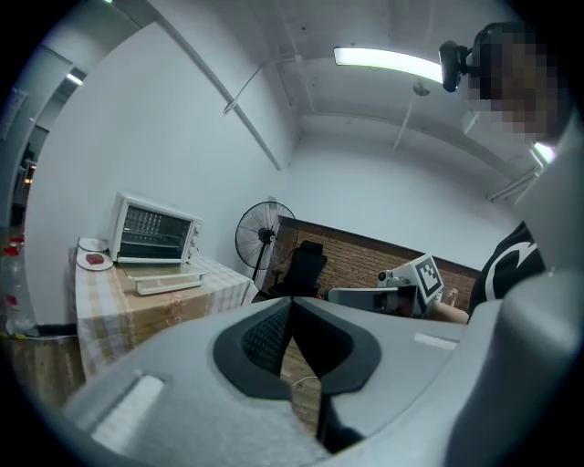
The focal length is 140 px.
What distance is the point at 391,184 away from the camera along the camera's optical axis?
184.7 cm

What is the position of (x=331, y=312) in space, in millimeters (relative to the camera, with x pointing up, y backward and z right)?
(-51, -79, 26)

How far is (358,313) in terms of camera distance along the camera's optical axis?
0.074 meters

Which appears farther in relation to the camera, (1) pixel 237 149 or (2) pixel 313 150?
(2) pixel 313 150

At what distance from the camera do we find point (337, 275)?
2050 millimetres

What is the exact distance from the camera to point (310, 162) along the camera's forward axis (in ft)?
7.555

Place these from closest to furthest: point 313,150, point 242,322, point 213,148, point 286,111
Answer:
1. point 242,322
2. point 213,148
3. point 286,111
4. point 313,150

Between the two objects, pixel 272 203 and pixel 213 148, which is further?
pixel 272 203

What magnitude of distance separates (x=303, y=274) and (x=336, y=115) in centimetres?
264.4

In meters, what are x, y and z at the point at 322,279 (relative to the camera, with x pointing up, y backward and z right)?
(-0.758, -2.106, 0.510)

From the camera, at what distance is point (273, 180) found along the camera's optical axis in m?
2.160

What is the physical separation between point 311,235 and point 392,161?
191.8 cm

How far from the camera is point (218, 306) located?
0.577m

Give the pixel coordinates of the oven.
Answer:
[152, 232]

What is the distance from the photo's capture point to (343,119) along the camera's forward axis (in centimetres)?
183.2

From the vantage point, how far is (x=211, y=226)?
1.306 metres

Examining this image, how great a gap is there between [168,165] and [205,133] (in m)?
0.437

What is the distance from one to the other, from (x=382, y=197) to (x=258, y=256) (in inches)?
79.46
